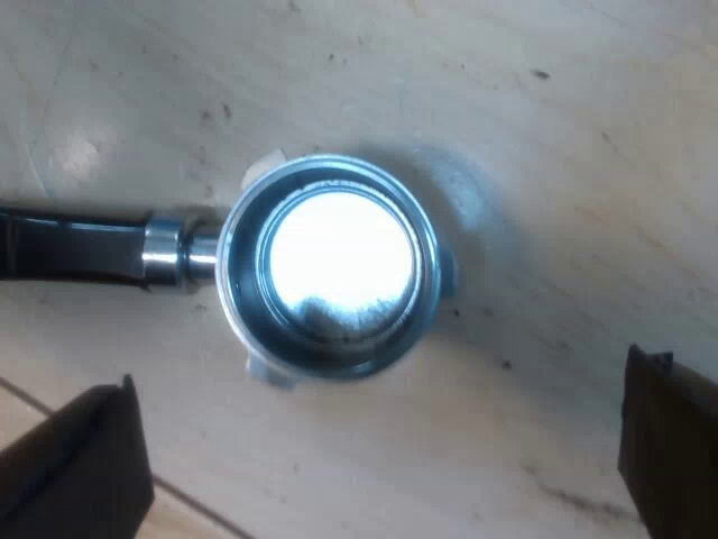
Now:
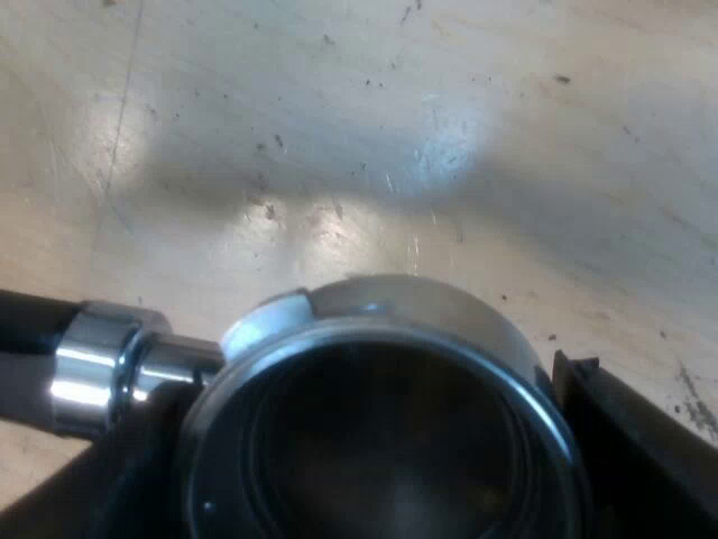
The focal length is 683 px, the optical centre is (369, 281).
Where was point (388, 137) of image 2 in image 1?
[347, 119]
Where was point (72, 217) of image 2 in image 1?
out of view
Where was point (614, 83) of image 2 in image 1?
[595, 84]
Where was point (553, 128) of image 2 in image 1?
[526, 127]
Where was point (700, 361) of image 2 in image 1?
hidden
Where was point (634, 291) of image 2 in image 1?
[599, 316]
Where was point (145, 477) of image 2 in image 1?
on the gripper
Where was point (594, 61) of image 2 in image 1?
[576, 57]
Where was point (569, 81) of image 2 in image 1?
[548, 77]
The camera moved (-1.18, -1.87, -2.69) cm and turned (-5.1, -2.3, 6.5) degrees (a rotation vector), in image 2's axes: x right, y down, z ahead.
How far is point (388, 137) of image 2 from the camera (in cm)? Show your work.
Match in image 1: (347, 119)
Lens distortion: small
Corrected for the turn = (347, 119) rotated by (5.1, 2.3, -6.5) degrees = (352, 56)
Parallax in y = 56 - 137 = -81 px
Pixels from centre = 56 - 281 = -225 px
Depth = (focal length × move down - pixels from centre × move ahead) / parallax = (683 × (-1.87) - (-225) × (-2.69)) / (-81) = (-1277.21 - 605.25) / (-81) = -1882.46 / (-81) = 23.2 cm
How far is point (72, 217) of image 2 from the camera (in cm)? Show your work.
Match in image 1: out of view, so can't triangulate
Depth by eye ≈ 26.8 cm
